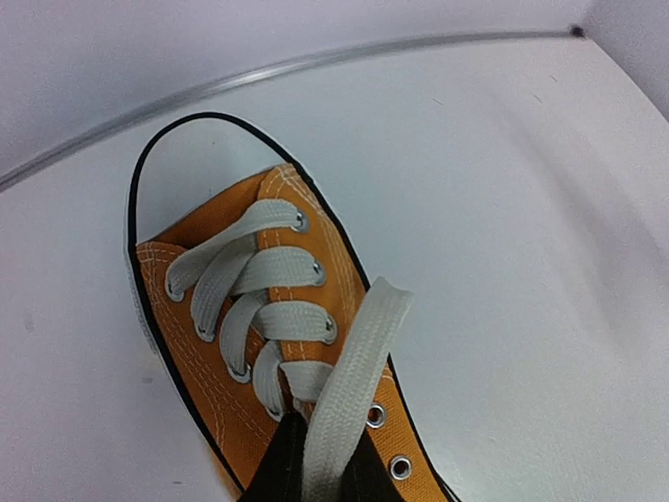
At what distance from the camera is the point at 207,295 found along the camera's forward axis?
10.8 centimetres

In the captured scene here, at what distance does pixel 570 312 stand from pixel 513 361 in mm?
77

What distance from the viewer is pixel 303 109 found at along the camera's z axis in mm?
346

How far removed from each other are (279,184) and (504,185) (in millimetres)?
275

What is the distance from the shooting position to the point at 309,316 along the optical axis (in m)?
0.095

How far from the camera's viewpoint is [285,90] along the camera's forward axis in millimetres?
358

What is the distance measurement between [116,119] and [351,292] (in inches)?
15.02

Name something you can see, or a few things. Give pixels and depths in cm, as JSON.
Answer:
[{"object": "metal strip", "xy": [315, 65], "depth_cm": 37.7}]

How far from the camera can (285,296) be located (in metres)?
0.098

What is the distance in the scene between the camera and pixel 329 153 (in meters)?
0.323

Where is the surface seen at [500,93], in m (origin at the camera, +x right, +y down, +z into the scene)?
(0.212, -0.182, 0.369)

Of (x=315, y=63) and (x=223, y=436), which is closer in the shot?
(x=223, y=436)

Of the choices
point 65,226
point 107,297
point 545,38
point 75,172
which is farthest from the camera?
point 545,38

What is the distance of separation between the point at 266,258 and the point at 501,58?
474 mm

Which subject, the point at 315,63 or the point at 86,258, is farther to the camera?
the point at 315,63

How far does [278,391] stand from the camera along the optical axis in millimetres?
92

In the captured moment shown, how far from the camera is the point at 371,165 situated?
0.317 metres

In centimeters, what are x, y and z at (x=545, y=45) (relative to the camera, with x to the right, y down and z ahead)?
(35.0, -31.6, 43.0)
